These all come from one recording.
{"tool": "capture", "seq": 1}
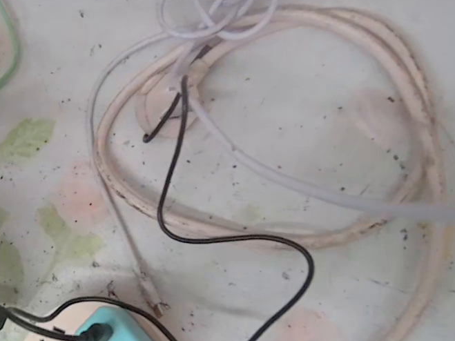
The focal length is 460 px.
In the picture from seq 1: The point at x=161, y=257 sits 29.0 centimeters from the camera.
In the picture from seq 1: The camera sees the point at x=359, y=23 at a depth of 32.5 centimeters.
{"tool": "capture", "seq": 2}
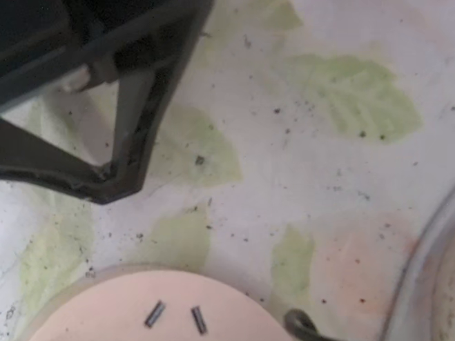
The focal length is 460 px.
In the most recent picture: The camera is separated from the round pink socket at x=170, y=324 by 13.6 centimeters.
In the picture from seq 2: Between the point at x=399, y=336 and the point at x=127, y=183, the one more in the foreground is the point at x=127, y=183.
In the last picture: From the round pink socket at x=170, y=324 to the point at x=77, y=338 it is 2.8 centimeters.
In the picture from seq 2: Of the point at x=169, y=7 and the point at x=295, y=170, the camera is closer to the point at x=169, y=7.
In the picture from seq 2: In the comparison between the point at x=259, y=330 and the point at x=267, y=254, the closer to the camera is the point at x=259, y=330.
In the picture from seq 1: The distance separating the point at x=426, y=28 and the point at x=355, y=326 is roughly 16.0 centimeters.
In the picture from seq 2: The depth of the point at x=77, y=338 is 12.6 centimeters.
